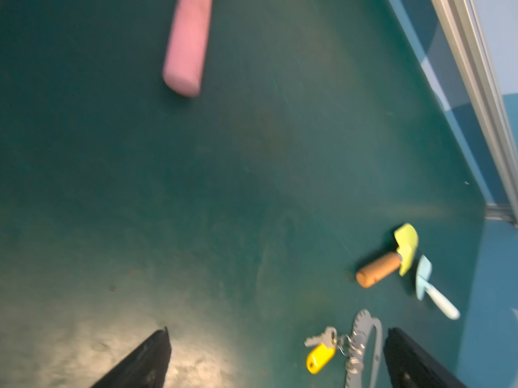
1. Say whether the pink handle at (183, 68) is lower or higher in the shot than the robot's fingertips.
higher
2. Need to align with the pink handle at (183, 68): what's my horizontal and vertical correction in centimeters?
6.4 cm left, 10.6 cm up
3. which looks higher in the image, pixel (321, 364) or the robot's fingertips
the robot's fingertips
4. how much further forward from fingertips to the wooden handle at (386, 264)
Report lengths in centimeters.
18.9 cm
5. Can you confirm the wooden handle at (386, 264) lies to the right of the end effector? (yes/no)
yes
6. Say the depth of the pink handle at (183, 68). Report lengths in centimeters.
15.4 cm
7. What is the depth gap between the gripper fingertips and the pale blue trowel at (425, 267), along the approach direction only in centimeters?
25.8 cm
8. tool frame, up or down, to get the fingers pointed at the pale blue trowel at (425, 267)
down
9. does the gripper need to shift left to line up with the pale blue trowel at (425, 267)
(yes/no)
no
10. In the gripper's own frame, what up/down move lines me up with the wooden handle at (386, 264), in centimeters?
11.4 cm down
